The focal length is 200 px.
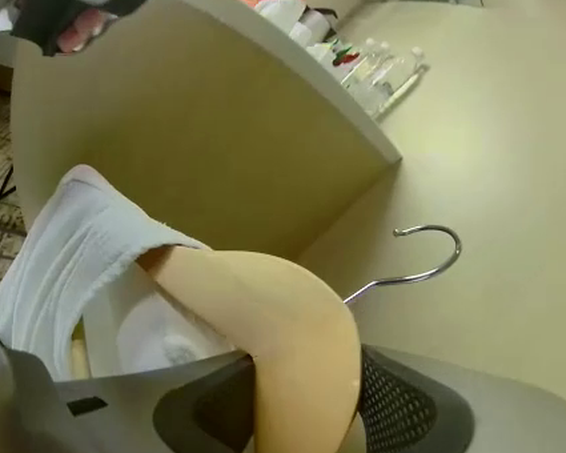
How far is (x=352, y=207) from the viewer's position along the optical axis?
0.406 meters

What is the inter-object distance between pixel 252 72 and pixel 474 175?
342 millimetres

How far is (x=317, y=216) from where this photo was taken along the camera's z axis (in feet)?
1.345

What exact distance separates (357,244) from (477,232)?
0.698 ft

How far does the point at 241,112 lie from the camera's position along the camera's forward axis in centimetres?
22.6

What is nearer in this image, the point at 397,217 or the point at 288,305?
the point at 288,305

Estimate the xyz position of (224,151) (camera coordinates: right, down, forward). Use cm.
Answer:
(-7.8, -9.9, 25.8)

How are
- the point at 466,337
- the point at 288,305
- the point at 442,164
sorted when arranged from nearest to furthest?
the point at 288,305
the point at 466,337
the point at 442,164

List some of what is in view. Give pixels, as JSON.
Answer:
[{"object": "hanger", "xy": [286, 325]}]

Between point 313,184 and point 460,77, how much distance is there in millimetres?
379

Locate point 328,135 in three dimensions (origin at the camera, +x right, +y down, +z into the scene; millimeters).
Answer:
(63, -134, 276)

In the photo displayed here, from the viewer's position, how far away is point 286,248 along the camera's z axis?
1.535 ft

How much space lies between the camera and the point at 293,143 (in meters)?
0.275

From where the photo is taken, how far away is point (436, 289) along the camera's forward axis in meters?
0.241

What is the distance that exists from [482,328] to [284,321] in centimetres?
29.7

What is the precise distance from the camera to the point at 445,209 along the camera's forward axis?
10.10 inches

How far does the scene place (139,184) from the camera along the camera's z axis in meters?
0.254

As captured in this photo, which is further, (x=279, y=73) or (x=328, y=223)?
(x=328, y=223)
